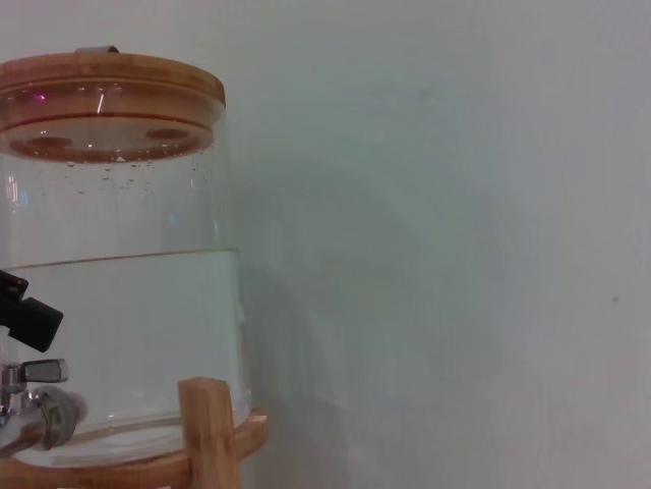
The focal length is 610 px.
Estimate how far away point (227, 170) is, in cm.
41.9
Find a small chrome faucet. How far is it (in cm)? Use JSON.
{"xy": [39, 417], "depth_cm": 32.2}
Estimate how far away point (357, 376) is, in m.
0.470
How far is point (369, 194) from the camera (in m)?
0.457
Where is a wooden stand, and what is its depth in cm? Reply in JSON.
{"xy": [216, 445], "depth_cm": 32.3}
